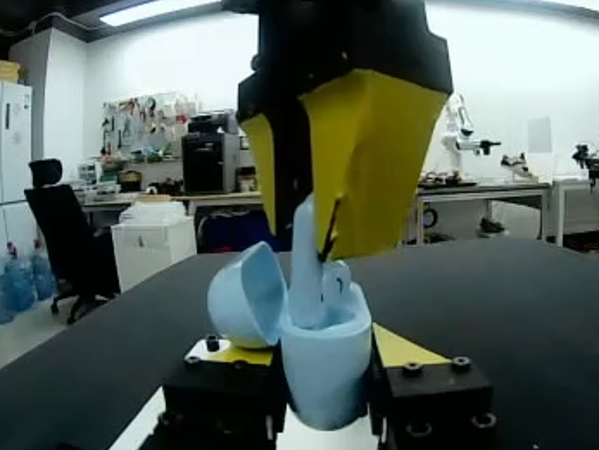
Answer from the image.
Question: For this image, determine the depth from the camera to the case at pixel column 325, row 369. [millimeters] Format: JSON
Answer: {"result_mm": 84}

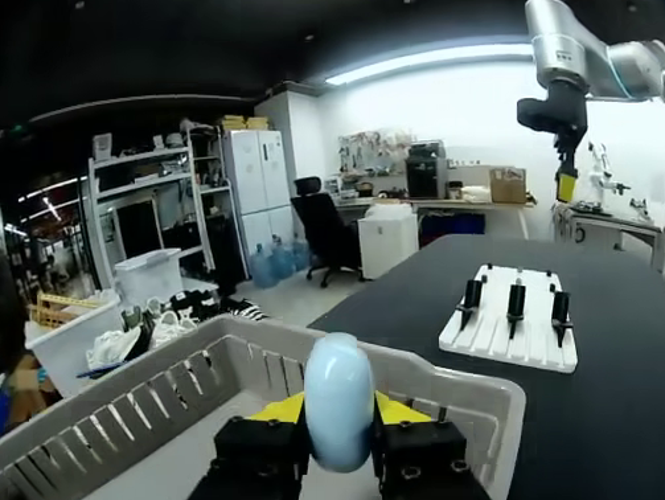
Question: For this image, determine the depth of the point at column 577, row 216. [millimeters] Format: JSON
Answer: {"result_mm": 1590}

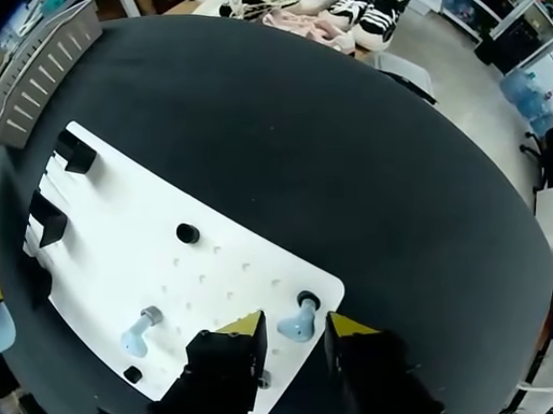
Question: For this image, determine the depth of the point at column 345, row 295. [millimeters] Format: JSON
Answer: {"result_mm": 132}

